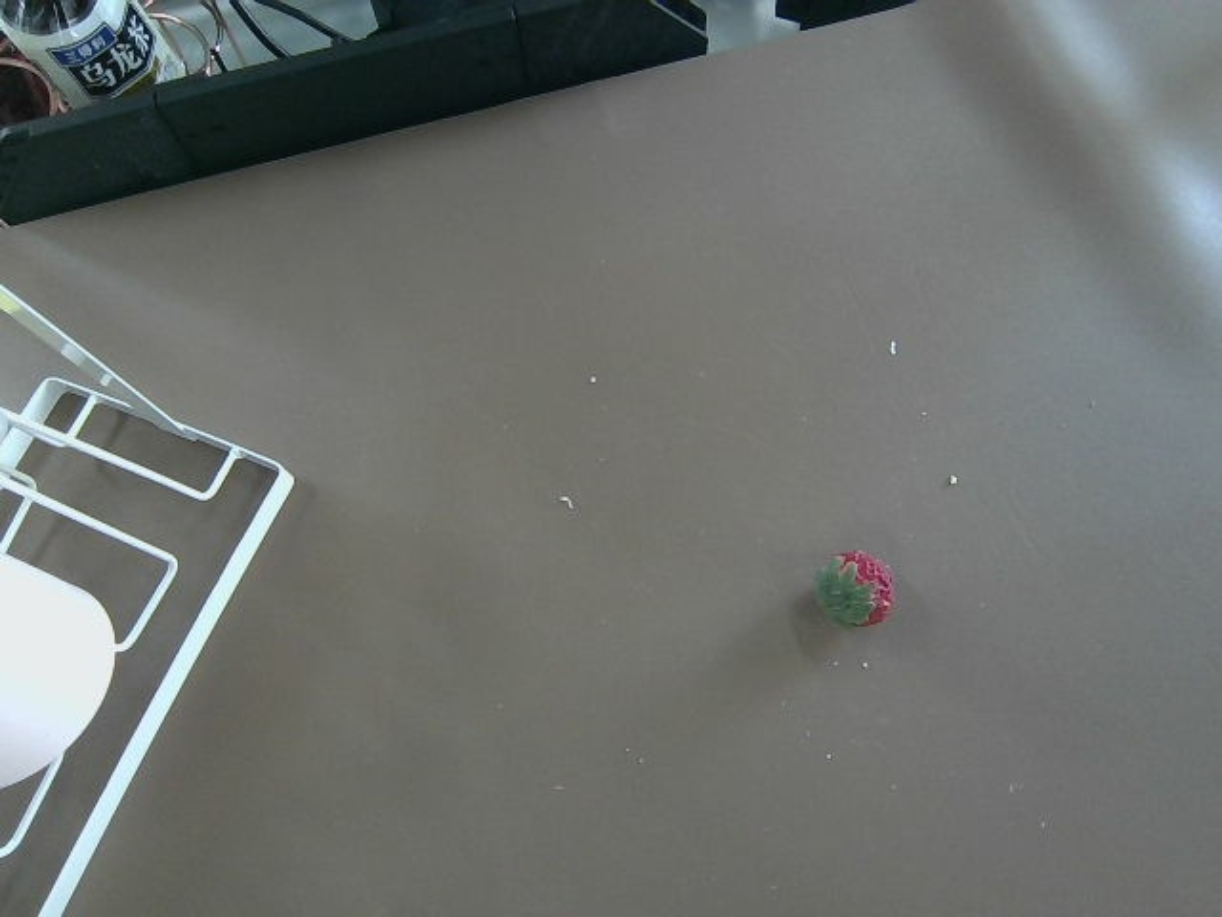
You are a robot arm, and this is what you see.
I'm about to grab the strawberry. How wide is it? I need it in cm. approx. 3.1cm
